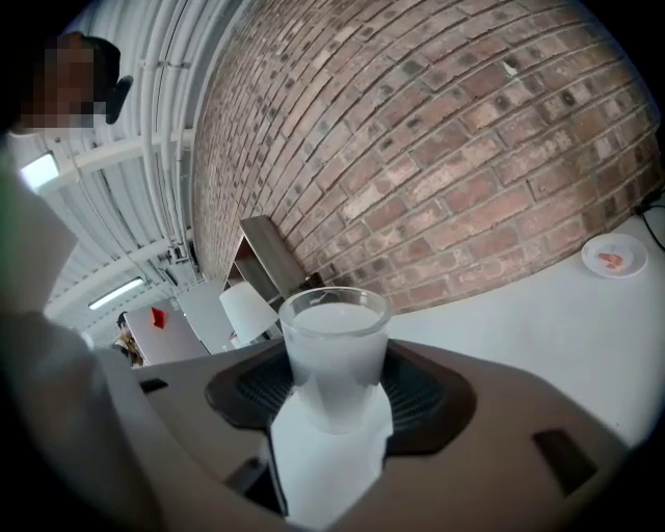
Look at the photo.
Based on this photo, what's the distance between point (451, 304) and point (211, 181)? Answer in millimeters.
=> I'd say 1470 mm.
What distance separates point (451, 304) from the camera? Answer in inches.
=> Approximately 13.2 in.
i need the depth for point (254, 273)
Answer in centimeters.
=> Somewhere near 73.5 cm.
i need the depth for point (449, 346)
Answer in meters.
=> About 0.244 m.
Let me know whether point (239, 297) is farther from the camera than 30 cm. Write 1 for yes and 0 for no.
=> 1
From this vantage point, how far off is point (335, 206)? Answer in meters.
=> 0.429 m, roughly.
